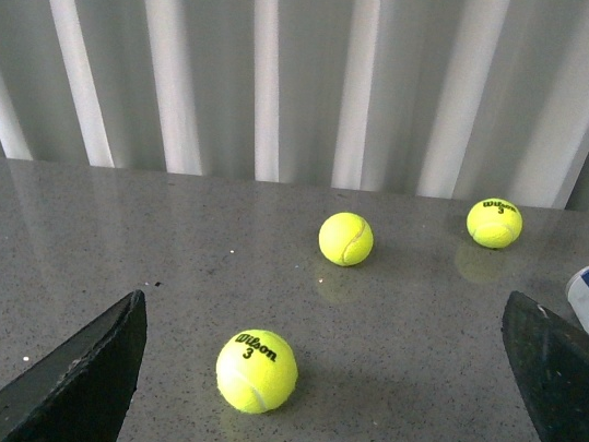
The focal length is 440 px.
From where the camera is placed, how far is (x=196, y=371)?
391 mm

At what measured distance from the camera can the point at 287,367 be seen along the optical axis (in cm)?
33.7

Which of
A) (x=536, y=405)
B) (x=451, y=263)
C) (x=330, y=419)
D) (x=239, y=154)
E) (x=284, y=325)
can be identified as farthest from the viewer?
(x=239, y=154)

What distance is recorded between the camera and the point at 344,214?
514 mm

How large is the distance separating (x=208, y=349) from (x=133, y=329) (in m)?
0.341

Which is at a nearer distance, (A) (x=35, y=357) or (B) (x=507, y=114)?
(A) (x=35, y=357)

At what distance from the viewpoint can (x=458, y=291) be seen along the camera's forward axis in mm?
519

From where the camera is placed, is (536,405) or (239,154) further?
(239,154)

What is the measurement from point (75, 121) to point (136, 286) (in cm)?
37.0

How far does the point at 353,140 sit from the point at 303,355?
1.204 feet

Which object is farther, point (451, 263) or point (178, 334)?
point (451, 263)

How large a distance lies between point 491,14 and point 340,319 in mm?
442

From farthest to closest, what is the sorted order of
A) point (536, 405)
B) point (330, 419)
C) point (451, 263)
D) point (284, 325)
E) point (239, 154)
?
point (239, 154) > point (451, 263) > point (284, 325) > point (330, 419) > point (536, 405)

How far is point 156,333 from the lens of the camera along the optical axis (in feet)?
1.399

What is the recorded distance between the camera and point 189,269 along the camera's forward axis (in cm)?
51.7

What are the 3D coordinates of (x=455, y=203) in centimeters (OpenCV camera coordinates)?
(26.2, -2.9, 72.0)

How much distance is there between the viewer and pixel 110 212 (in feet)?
2.019

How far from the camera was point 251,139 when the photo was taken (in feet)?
2.244

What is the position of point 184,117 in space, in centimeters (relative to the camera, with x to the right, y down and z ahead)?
(-17.2, -16.1, 67.1)

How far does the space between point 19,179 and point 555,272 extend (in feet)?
2.625

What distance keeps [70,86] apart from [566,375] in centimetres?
74.5

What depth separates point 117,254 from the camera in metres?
0.530

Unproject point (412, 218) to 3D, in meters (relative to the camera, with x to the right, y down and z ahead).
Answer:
(0.178, -0.003, 0.665)
